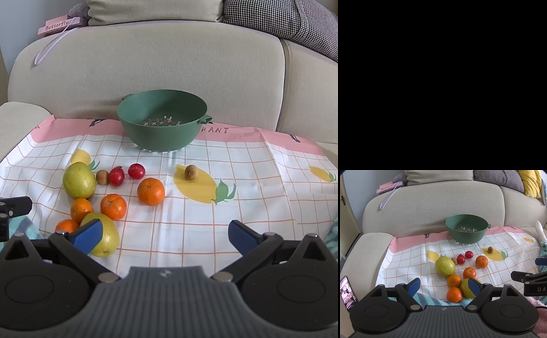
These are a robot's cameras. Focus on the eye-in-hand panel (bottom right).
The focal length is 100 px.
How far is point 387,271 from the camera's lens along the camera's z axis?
0.342 metres

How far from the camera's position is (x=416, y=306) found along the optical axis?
62 millimetres

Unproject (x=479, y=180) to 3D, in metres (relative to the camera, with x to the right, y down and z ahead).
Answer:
(0.234, -0.505, 0.461)

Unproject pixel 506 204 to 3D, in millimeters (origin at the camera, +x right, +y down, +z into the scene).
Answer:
(434, -363, 500)

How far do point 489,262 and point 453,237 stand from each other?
184 millimetres

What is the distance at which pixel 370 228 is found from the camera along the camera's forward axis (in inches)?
18.31

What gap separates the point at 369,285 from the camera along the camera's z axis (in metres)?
0.269

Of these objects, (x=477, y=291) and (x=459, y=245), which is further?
(x=459, y=245)

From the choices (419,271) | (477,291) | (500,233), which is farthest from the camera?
(500,233)

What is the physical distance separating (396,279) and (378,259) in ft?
0.467

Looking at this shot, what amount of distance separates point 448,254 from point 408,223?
29.7cm

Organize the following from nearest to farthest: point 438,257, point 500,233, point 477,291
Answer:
point 477,291
point 438,257
point 500,233

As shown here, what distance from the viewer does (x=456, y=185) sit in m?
0.438

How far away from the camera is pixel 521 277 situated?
0.127 metres

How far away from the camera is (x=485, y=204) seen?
491 mm

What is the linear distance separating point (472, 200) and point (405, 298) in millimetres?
572

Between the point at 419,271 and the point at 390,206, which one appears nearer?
the point at 419,271

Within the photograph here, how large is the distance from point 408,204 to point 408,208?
22mm

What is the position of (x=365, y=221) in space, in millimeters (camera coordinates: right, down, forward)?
(-500, -221, 436)

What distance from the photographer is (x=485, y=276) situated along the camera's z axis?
0.321 metres

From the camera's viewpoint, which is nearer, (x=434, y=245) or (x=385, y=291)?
(x=385, y=291)

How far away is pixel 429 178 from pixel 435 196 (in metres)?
0.125

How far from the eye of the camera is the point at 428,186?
0.429 metres
